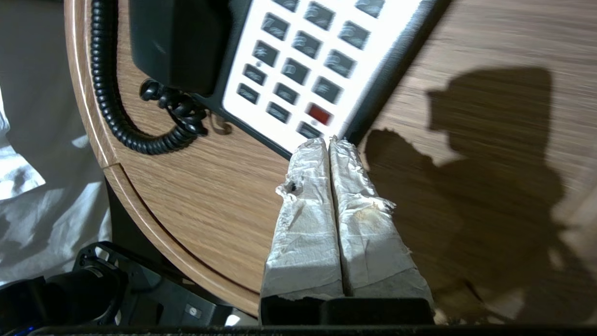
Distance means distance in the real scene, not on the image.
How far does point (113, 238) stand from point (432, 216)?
1.993 feet

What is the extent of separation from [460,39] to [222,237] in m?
0.212

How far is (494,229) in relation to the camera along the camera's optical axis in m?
0.176

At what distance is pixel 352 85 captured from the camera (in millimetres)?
144

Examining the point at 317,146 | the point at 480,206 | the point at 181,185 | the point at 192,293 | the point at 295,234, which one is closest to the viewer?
the point at 295,234

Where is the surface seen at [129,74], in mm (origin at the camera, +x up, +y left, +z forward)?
(74, 132, 243)

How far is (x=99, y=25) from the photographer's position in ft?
0.767

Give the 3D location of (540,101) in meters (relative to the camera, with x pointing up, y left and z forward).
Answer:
(0.033, -0.119, 0.151)

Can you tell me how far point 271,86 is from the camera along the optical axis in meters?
0.163

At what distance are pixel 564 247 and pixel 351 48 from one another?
5.93 inches

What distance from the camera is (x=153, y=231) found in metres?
0.279

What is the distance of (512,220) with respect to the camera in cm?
17.1

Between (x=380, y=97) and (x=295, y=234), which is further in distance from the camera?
(x=380, y=97)

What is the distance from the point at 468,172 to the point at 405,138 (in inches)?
1.54

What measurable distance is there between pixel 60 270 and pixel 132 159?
0.556 meters

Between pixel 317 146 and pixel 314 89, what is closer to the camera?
pixel 317 146

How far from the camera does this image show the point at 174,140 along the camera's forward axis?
0.228 metres

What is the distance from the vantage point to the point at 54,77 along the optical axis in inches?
20.63

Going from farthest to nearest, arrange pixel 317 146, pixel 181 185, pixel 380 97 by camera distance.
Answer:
1. pixel 181 185
2. pixel 380 97
3. pixel 317 146

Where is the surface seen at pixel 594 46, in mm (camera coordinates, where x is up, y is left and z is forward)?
(54, -132, 138)

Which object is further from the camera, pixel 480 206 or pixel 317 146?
pixel 480 206

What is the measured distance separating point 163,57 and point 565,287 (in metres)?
0.242

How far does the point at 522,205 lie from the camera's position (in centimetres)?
16.7
